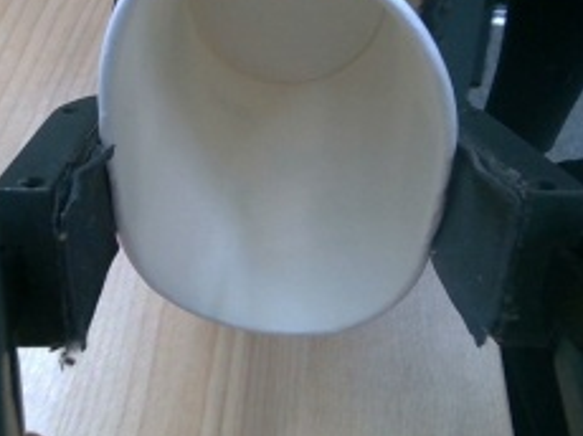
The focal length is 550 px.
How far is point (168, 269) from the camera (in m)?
0.099
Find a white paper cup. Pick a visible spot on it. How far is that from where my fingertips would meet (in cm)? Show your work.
Where the fingertips would meet: at (277, 181), depth ≈ 11.4 cm
White paper cup: at (277, 100), depth ≈ 14.3 cm
Ahead = object depth − fingertip depth = 14.3 − 11.4 = 2.9 cm
Right of the fingertips ≈ 0.3 cm
Down from the fingertips ≈ -1.9 cm
Total distance = √(ahead² + right² + down²) = √(2.9² + 0.3² + (-1.9)²) = 3.5 cm
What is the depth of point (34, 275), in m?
0.078
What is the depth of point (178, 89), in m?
0.120
